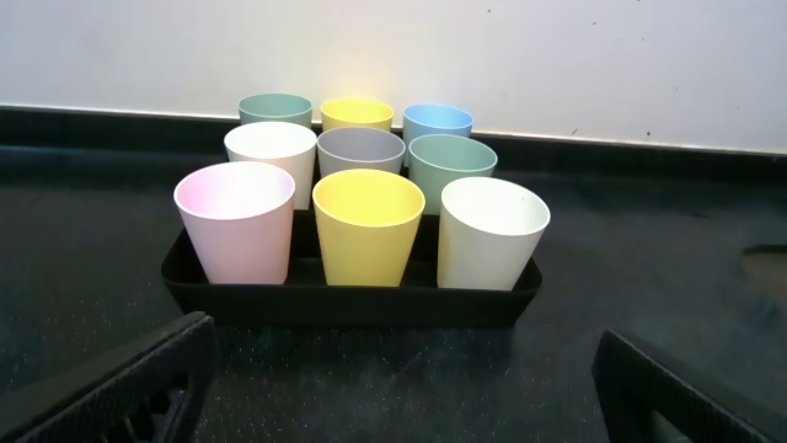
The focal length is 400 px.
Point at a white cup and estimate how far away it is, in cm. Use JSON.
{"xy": [493, 213], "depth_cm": 30.6}
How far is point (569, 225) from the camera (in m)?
0.430
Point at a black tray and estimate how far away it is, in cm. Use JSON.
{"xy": [304, 302], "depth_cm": 26.6}
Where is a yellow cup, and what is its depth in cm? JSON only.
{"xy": [370, 202], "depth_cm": 30.0}
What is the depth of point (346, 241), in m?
0.251
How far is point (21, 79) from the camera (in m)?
0.421
